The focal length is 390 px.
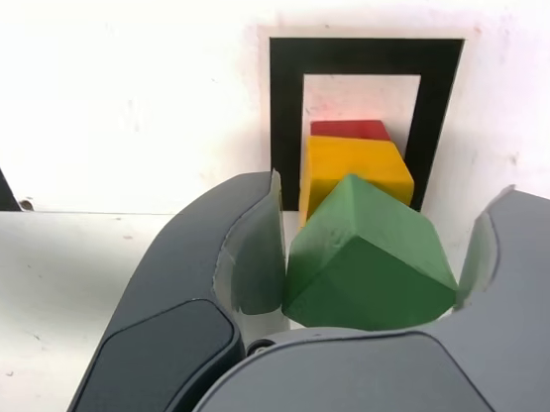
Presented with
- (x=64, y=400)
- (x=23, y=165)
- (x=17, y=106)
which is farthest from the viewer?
(x=64, y=400)

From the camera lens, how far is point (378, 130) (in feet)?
0.700

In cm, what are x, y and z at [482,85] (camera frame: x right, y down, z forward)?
(11.0, -6.4, 20.5)

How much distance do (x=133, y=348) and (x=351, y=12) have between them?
17.9 centimetres

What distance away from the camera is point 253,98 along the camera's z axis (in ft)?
0.696

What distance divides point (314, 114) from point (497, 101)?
10.0 cm

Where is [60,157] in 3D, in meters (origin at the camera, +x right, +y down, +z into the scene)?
(-0.131, -0.029, 0.236)

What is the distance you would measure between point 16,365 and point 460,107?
0.433 m

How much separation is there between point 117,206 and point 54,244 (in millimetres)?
64

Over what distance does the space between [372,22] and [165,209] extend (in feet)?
0.541

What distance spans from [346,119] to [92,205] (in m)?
0.172

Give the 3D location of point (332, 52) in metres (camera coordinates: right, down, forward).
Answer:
(0.029, -0.078, 0.198)

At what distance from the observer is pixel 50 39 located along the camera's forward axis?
0.197 metres

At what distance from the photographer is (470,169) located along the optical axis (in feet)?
0.767

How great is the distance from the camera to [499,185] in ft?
0.786

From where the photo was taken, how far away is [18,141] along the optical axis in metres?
0.230

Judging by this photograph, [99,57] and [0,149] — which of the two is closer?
[99,57]

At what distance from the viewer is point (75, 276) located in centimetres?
29.4

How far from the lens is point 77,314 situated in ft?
1.044

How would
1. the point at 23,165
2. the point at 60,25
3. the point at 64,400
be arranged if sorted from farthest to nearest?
the point at 64,400, the point at 23,165, the point at 60,25

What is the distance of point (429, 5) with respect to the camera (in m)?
0.184

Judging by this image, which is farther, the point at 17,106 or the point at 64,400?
the point at 64,400

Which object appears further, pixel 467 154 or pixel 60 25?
pixel 467 154
